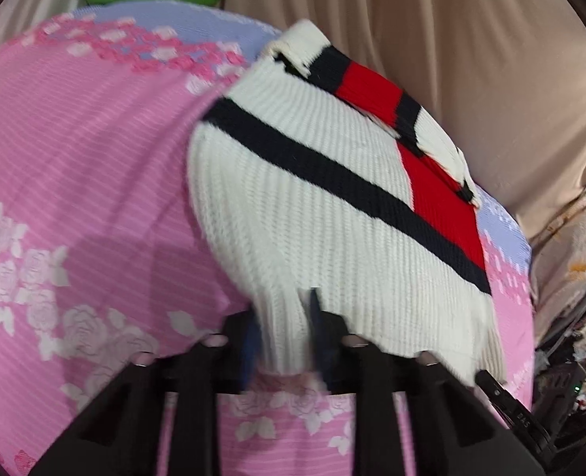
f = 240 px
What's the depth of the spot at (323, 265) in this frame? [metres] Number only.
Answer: 0.153
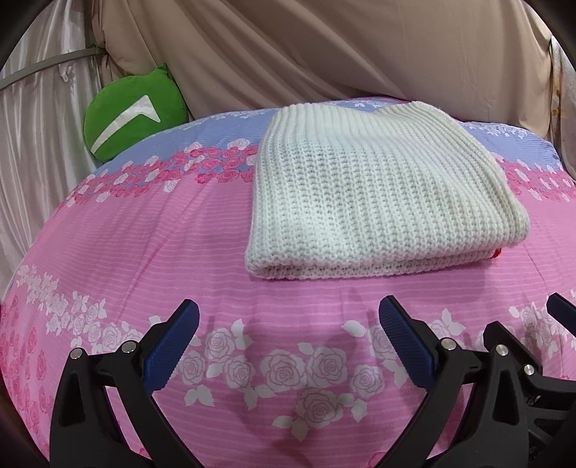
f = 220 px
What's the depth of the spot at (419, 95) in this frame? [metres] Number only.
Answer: 0.403
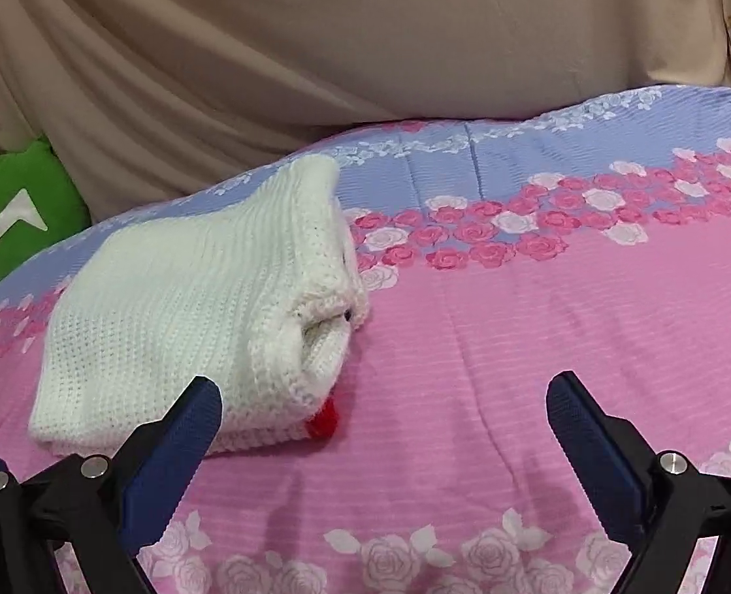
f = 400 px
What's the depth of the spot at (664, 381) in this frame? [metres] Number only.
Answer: 0.154
